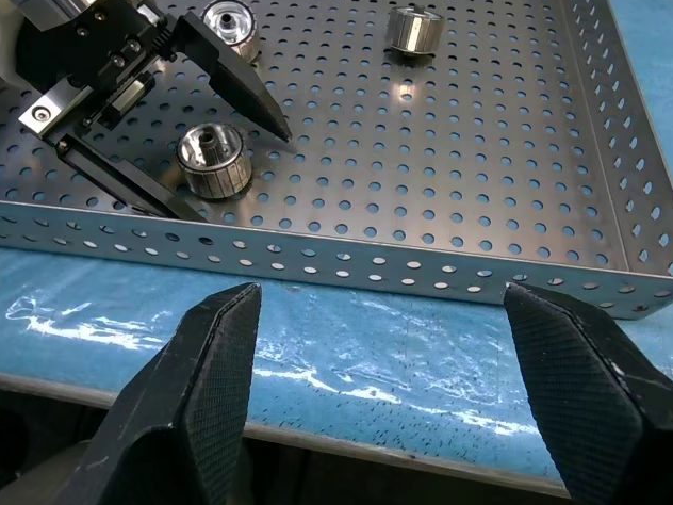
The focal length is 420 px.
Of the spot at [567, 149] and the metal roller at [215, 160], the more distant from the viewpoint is the spot at [567, 149].
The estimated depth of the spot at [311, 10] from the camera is 0.292 metres.
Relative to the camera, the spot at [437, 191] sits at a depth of 0.222 metres.
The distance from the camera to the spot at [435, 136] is 0.239 metres.
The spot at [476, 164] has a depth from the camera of 0.231 metres.
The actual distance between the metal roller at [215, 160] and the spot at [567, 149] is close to 0.194 metres.
